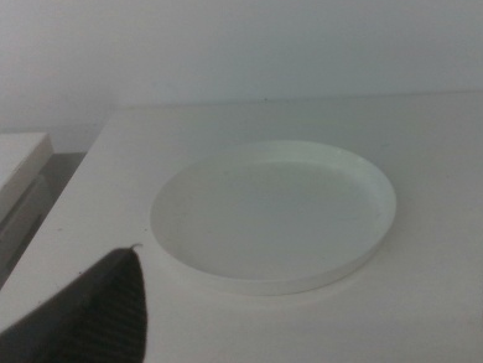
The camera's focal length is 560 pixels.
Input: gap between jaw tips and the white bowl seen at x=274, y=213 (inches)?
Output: 12.5
